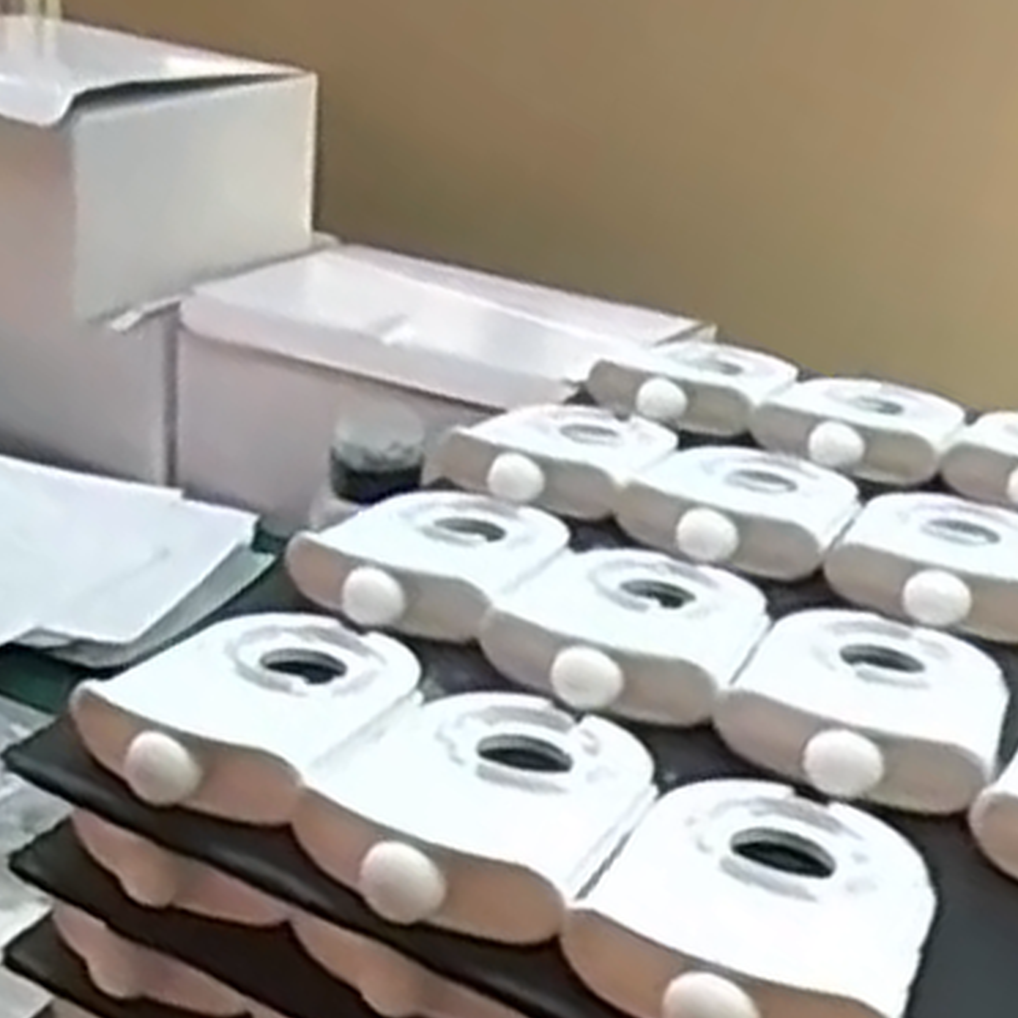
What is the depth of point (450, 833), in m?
0.349
